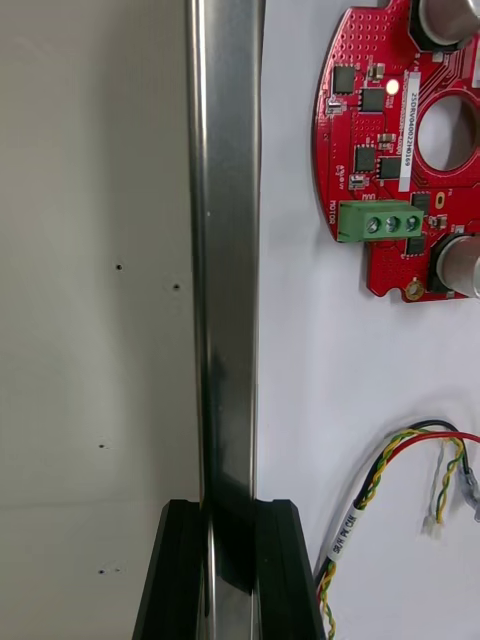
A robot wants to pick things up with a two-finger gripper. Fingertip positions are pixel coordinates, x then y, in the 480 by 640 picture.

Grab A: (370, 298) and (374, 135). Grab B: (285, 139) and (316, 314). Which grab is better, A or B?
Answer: A

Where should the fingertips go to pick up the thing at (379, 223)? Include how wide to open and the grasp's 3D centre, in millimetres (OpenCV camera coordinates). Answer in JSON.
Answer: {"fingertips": [[378, 270], [381, 167]], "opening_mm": 34, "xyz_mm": [50, -33, 132]}

